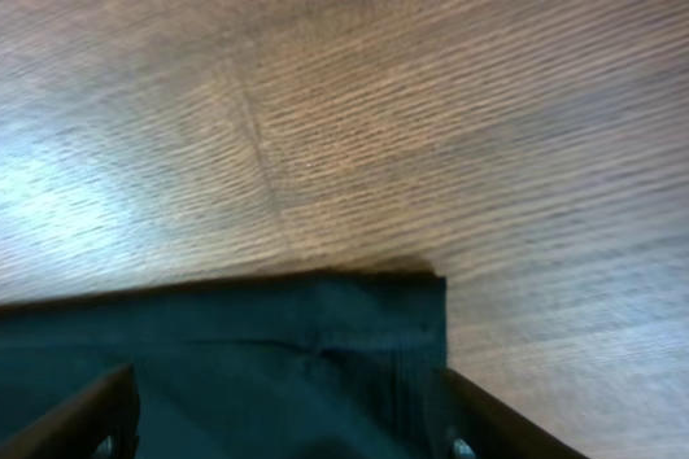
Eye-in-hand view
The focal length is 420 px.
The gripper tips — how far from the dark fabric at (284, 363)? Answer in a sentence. The distance from the fingertips to the dark fabric at (284, 363) is 77 millimetres.
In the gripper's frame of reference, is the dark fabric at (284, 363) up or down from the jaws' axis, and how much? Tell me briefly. Move the gripper 48 millimetres down.
